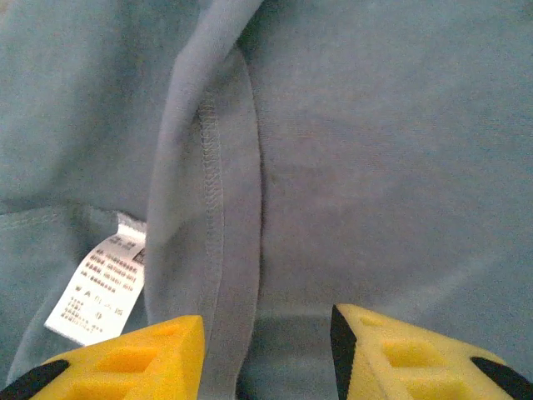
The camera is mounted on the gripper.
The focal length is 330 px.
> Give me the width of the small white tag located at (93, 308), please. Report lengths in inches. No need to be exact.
1 in
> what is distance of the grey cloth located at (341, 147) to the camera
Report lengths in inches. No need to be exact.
5 in
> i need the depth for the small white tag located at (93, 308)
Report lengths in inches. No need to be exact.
5 in
